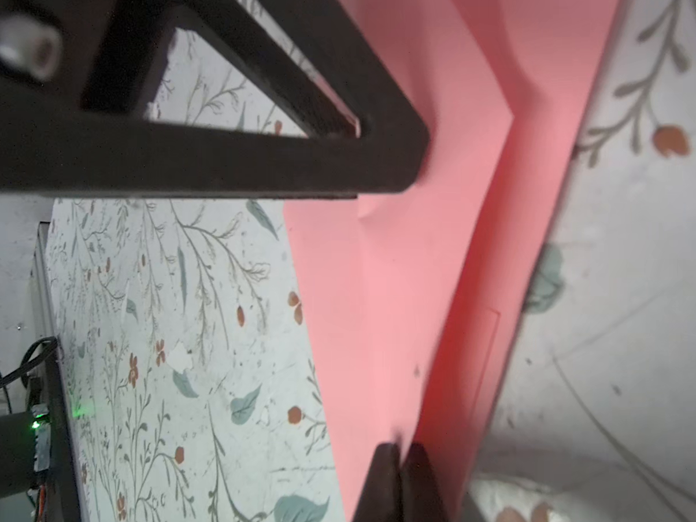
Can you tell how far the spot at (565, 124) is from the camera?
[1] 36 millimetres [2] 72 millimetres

[2] 72 millimetres

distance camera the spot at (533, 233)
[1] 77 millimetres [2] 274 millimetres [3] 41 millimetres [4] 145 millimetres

[1] 77 millimetres

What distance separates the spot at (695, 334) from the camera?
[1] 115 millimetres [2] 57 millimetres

[2] 57 millimetres

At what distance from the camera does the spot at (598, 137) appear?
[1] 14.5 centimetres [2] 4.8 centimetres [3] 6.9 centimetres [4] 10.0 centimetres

[3] 6.9 centimetres

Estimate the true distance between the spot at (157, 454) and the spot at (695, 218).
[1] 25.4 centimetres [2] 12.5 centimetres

[1] 25.4 centimetres

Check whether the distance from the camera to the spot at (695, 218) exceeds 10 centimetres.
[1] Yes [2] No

[2] No

